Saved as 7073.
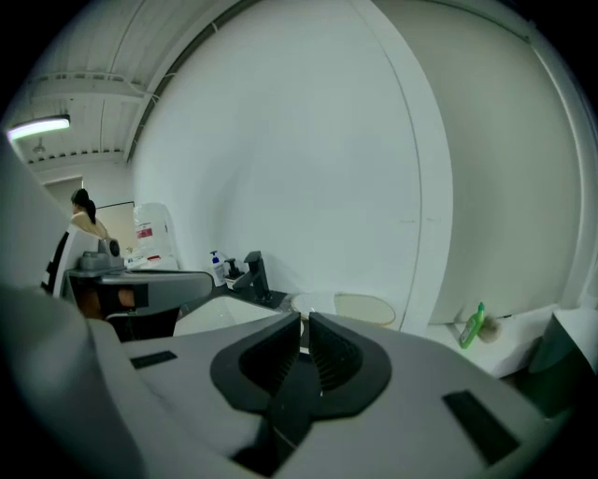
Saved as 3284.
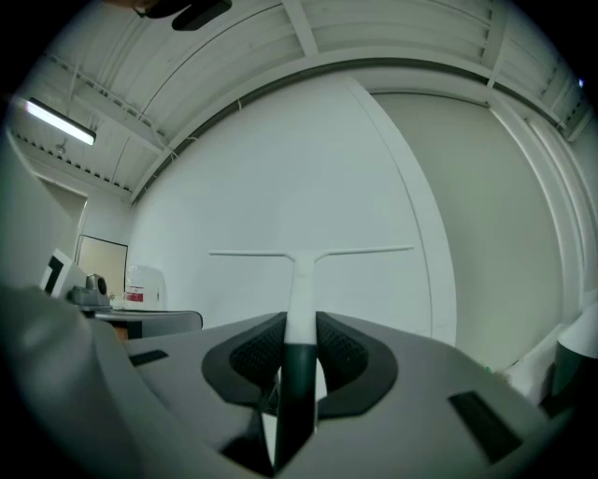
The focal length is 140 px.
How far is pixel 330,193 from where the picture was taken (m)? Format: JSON {"value_m": 0.494}
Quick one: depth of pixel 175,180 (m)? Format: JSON {"value_m": 1.129}
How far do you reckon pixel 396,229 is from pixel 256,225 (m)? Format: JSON {"value_m": 0.519}
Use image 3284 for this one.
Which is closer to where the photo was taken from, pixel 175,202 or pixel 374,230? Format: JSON {"value": "pixel 374,230"}
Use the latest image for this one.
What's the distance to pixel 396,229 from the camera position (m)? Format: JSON {"value_m": 0.390}
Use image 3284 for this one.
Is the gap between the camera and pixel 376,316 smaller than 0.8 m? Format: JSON {"value": true}
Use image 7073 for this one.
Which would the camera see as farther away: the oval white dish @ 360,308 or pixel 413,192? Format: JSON {"value": "oval white dish @ 360,308"}
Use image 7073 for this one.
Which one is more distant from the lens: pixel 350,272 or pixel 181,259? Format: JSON {"value": "pixel 181,259"}
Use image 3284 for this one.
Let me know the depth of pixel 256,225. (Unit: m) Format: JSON {"value_m": 0.573}
